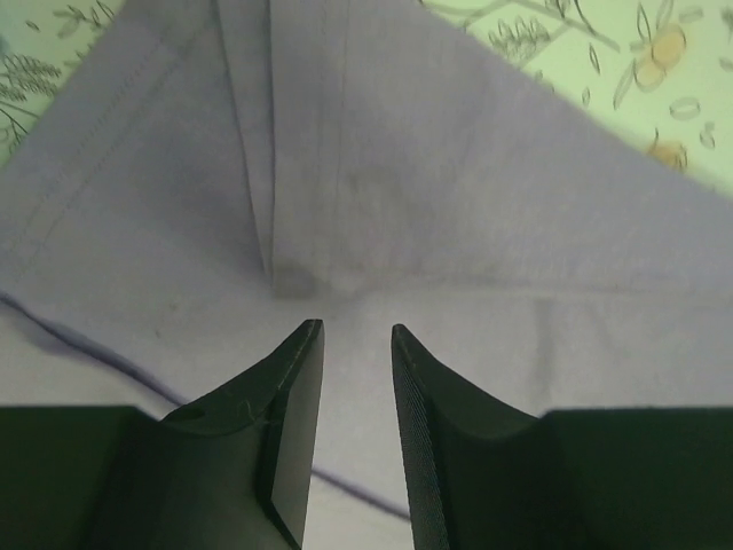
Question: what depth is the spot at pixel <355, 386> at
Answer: roughly 19.2 cm

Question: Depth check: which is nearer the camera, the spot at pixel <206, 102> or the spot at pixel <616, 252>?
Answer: the spot at pixel <206, 102>

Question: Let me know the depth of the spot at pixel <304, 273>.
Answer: roughly 16.4 cm

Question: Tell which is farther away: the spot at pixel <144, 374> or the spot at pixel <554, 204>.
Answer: the spot at pixel <144, 374>

